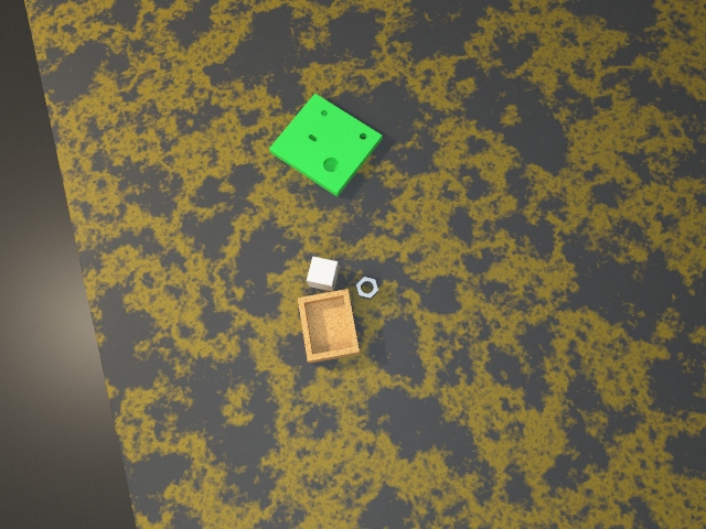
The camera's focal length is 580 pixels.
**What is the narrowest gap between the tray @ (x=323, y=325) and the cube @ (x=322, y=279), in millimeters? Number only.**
5

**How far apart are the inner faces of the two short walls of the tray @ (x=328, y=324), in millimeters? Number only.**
67

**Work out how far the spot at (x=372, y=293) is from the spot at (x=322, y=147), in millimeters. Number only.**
222

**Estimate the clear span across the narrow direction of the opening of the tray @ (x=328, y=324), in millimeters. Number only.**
51

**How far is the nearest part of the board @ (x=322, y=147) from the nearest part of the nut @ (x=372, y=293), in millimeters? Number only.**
124

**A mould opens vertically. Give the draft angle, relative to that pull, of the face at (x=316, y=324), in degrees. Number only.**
90

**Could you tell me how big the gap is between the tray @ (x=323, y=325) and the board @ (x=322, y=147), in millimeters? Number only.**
137

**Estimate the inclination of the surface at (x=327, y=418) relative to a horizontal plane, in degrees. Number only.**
0

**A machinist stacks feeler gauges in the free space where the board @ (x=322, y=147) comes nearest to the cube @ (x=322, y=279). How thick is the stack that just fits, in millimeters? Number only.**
99

